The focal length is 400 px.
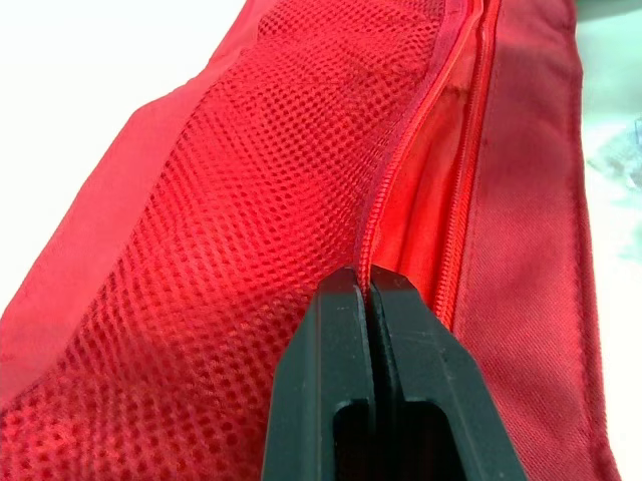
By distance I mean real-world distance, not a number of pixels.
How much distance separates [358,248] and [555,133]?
89 millimetres

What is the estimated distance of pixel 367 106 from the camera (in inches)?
5.13

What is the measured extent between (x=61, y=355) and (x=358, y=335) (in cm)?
8.2

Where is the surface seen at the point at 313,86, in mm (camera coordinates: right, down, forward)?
(-3, -55, 139)

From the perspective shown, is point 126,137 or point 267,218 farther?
point 126,137

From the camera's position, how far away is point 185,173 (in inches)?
5.01

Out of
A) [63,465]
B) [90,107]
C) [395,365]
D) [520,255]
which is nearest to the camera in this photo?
[395,365]

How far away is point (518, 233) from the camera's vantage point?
0.375 ft

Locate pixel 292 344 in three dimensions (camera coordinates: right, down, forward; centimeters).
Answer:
(-0.5, 1.7, 6.7)

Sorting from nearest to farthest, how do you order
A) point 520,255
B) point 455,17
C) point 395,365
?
1. point 395,365
2. point 520,255
3. point 455,17

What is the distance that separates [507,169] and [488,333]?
5.7 cm

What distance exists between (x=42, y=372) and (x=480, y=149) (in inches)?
5.59

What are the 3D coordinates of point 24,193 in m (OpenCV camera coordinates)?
(-0.138, -0.023, 0.181)

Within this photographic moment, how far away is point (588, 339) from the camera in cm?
9.5

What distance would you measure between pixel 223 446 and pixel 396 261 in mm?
63

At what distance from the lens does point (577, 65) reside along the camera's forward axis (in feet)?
0.479

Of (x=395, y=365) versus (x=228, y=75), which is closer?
(x=395, y=365)

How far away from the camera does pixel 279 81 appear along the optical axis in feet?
0.475

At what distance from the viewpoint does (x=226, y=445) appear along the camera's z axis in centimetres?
8.2

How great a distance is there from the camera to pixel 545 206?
0.393ft

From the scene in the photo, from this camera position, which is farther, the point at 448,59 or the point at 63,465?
the point at 448,59

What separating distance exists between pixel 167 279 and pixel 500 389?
87mm

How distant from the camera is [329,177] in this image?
0.123 m
